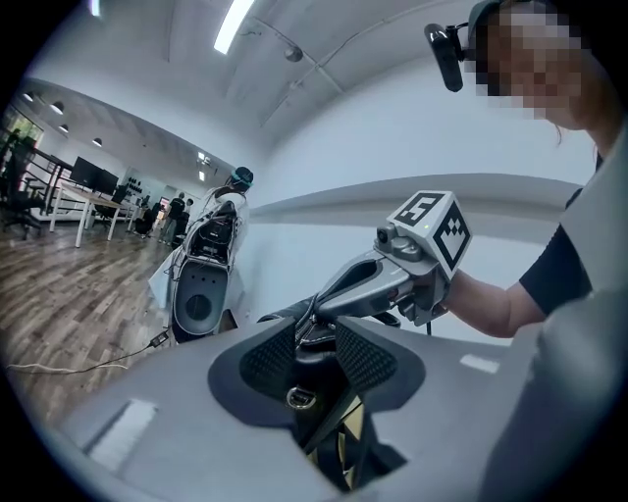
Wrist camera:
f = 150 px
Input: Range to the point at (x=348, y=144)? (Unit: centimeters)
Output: 89.1cm
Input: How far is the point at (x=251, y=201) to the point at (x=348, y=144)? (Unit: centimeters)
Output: 165.2cm
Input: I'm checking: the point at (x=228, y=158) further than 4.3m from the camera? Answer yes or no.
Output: no
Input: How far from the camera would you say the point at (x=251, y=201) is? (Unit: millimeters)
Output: 2046mm
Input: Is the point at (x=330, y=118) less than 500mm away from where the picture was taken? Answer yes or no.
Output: no
